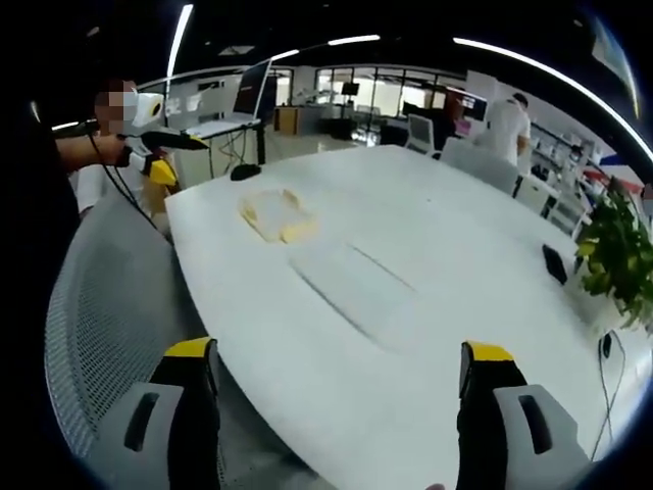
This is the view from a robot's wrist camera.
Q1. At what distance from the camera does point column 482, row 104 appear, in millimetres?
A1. It's 2125 mm away.

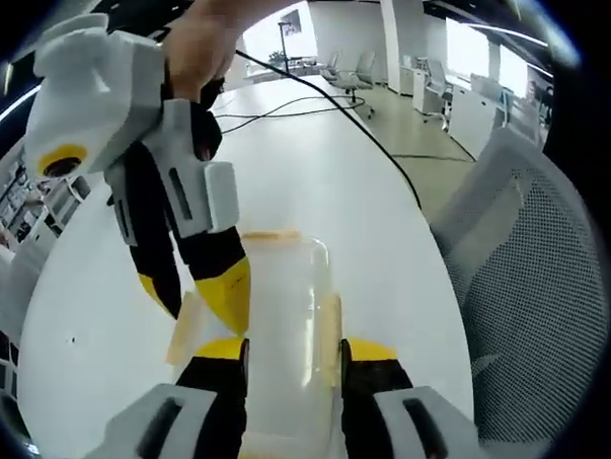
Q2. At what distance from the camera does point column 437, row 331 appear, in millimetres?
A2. It's 168 mm away.

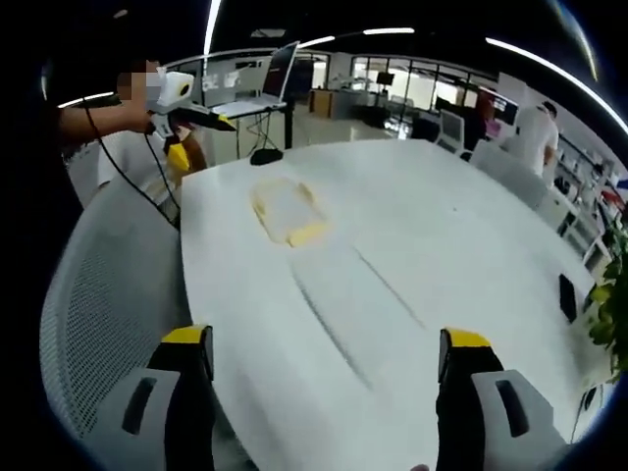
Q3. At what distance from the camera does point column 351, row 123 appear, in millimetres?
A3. It's 4280 mm away.

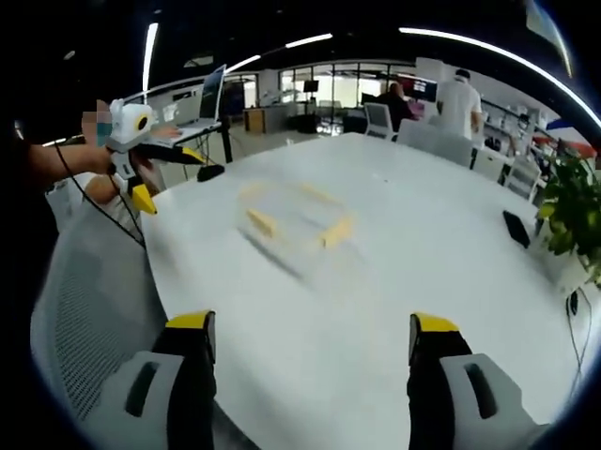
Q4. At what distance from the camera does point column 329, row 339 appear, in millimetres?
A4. It's 199 mm away.

